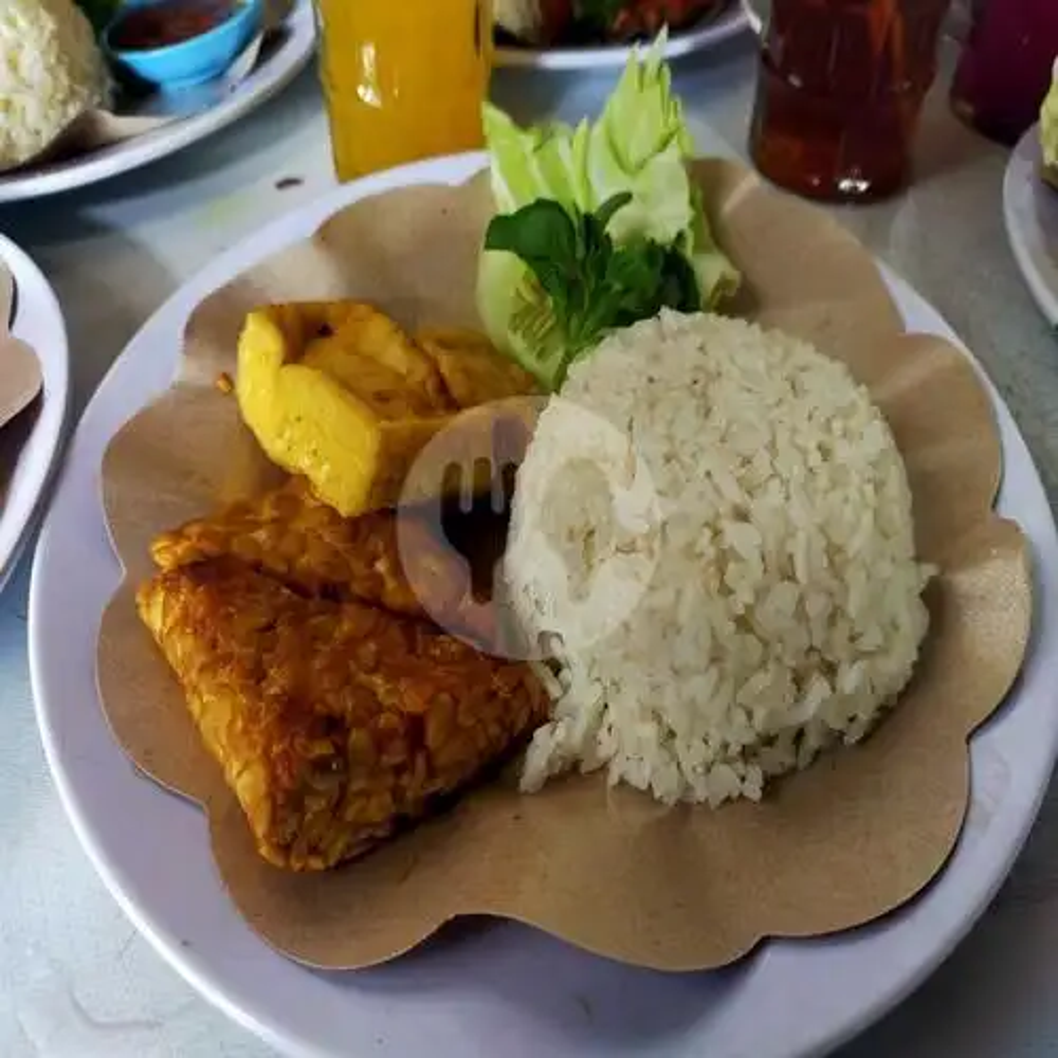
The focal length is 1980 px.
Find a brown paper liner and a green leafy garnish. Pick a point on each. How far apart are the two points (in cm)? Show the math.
Brown paper liner: pixel (582, 822), depth ~ 40.1 cm
Green leafy garnish: pixel (585, 191), depth ~ 51.1 cm
Gap across the image ~ 14.7 cm
Depth gap = 51.1 - 40.1 = 11.0 cm
Total distance = sqrt(gap across the image**2 + depth gap**2) = sqrt(14.7**2 + 11.0**2) = 18.4 cm
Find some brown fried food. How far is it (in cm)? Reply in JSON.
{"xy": [329, 707], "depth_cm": 39.3}
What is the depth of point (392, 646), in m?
0.411
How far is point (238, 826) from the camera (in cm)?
39.2
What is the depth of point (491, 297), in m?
0.504
